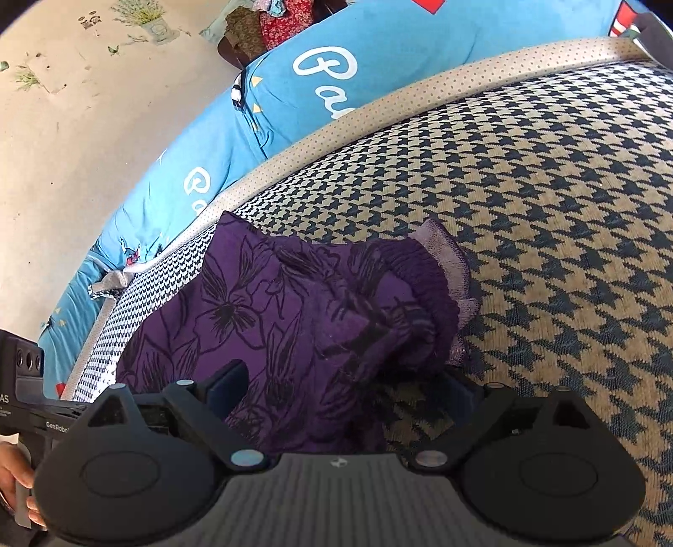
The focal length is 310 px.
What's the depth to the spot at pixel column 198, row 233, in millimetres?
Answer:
about 567 millimetres
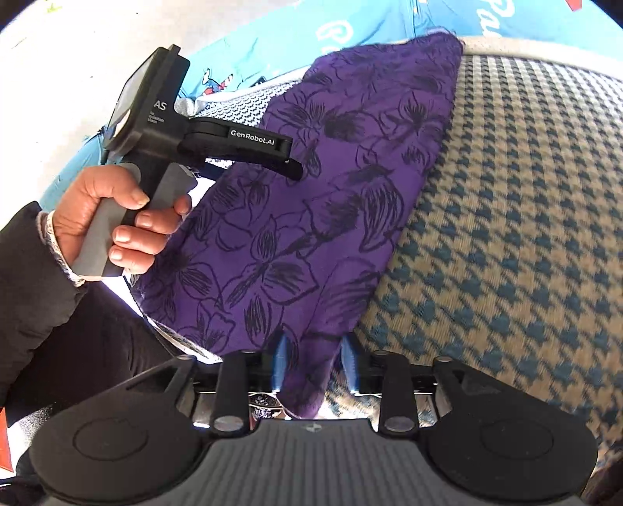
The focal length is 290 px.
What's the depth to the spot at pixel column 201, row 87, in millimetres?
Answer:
about 662 millimetres
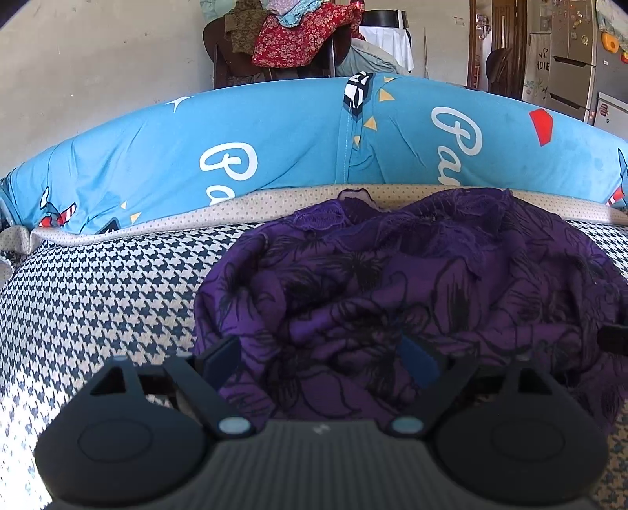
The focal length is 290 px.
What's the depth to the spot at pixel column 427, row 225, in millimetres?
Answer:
about 270 millimetres
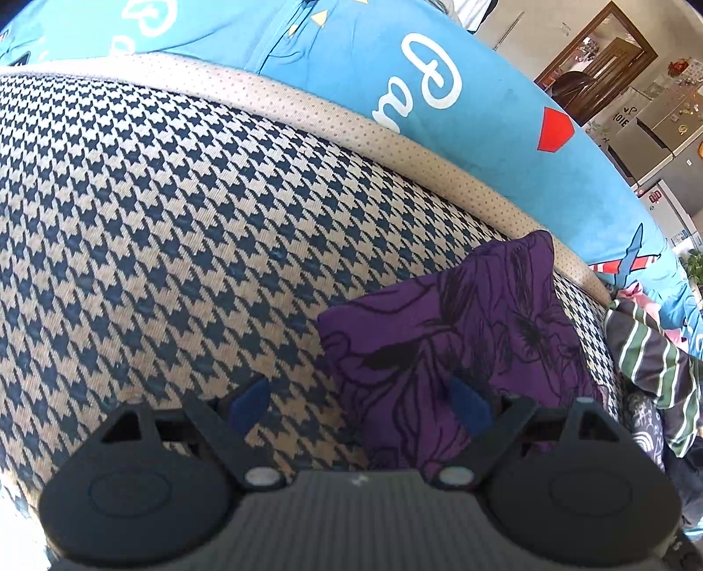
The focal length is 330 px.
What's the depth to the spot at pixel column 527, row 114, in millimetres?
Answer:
about 295 millimetres
